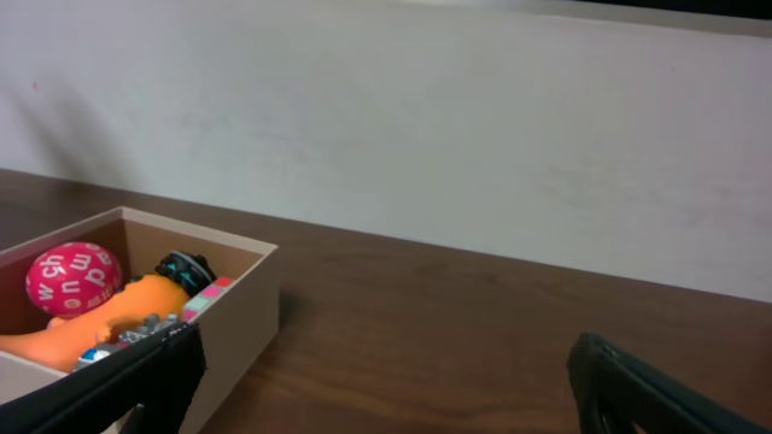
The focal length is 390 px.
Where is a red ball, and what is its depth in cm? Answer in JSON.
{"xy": [74, 276], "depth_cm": 30.8}
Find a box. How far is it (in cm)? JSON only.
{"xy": [140, 235], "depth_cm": 40.4}
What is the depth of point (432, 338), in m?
0.43
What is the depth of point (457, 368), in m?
0.39
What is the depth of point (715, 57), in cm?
49.0
